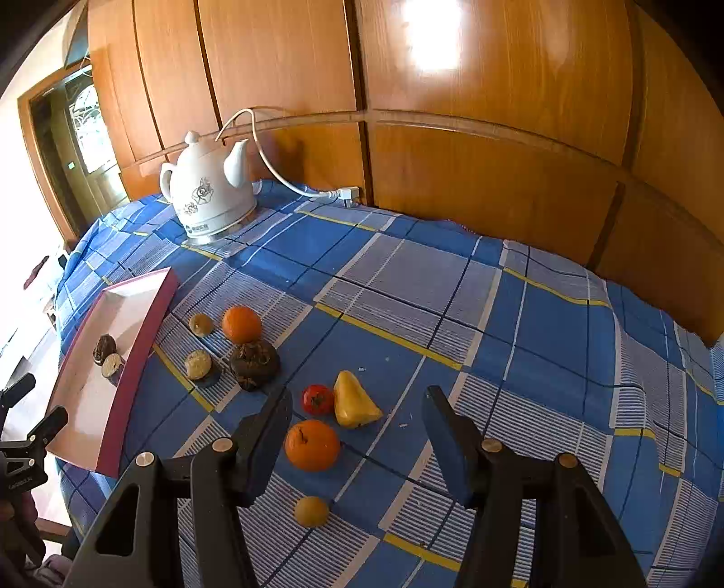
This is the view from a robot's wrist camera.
Guess how far the surface at [219, 462] is from the lens. (Unit: m) Answer: 0.064 meters
The surface at [134, 249] and the surface at [448, 293]: which one is nearer to the camera? Answer: the surface at [448, 293]
what depth is the surface at [467, 292] at
(Unit: m) Answer: 0.293 meters
Verify: the surface at [171, 125] has smaller depth from the camera than the surface at [554, 144]. Answer: nope
How much distance separates the camera from the surface at [169, 290] (m)? Answer: 0.328 meters
Length of the straight line joining the surface at [171, 125] and the surface at [219, 462] (m)? Answer: 0.924 meters
What's the length of the vector from the surface at [467, 292] to the surface at [554, 144] (m)? Answer: 0.236 meters
